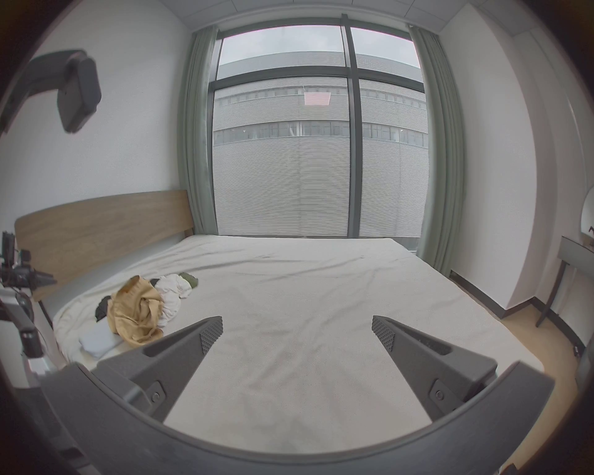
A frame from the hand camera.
Tell me the distance between the spot at pixel 381,186 and the spot at pixel 332,160. Use m. Format: JSON Answer: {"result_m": 0.51}
Tell me the distance between the spot at pixel 311,139 and the spot at pixel 170,121. Use m. Format: JSON Answer: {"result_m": 1.42}
Tell me the distance between the spot at pixel 265,118 and the spot at pixel 339,328. Use m. Format: JSON Answer: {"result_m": 1.75}
what depth is the spot at pixel 332,160 at
Use m. Format: JSON Answer: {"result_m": 1.40}
what depth is the spot at pixel 339,328 at
Use m. Format: JSON Answer: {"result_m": 0.45}
What's the distance to the spot at pixel 170,121 from the camera position, in m? Format: JSON Answer: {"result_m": 1.08}
distance camera the spot at pixel 311,139
Use m. Format: JSON Answer: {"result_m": 1.36}
Quick one: depth of the spot at pixel 299,173, in m? Format: JSON Answer: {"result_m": 1.46}
